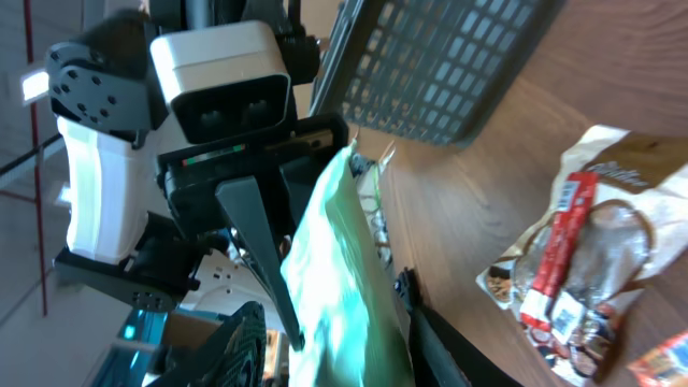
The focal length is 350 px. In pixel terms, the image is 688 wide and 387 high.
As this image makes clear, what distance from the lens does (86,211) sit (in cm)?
31.0

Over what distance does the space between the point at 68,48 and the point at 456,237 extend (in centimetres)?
51.9

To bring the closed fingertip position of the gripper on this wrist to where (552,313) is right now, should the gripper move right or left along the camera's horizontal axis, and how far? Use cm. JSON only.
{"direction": "right", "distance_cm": 19.5}

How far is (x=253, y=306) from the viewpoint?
0.09 m

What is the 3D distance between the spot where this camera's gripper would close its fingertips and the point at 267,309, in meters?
0.36

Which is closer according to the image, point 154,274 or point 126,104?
point 126,104

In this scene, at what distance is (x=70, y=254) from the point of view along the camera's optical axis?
350mm

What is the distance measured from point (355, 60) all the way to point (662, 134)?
0.35 meters

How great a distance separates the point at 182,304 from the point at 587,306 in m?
0.40

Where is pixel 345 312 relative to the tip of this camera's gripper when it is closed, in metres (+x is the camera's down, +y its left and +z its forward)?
(-0.005, -0.001, -0.008)

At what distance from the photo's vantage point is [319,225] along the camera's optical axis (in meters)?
0.10

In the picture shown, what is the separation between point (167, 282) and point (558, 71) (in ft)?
1.80

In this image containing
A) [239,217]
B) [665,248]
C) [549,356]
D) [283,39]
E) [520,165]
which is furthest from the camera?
[520,165]

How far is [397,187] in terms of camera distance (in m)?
0.86

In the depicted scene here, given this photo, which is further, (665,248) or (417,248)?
(417,248)

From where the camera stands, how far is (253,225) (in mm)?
154

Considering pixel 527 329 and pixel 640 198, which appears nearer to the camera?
pixel 640 198

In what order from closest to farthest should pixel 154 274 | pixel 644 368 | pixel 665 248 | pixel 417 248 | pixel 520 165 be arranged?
pixel 644 368
pixel 665 248
pixel 154 274
pixel 520 165
pixel 417 248

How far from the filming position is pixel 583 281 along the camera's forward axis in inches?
12.04

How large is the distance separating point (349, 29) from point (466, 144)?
0.29 metres

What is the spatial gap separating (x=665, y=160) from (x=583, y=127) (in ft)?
0.37

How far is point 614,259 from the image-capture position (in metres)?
0.29

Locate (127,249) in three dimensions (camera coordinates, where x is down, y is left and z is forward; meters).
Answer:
(0.059, 0.217, 0.351)

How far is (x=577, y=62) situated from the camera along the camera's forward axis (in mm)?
433

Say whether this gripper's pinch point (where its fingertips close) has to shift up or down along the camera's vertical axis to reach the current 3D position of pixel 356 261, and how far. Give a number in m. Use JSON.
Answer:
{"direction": "up", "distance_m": 0.017}

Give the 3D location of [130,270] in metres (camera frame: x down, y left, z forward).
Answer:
(0.083, 0.222, 0.365)

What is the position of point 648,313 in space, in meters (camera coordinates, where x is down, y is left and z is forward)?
(0.097, -0.246, 0.276)
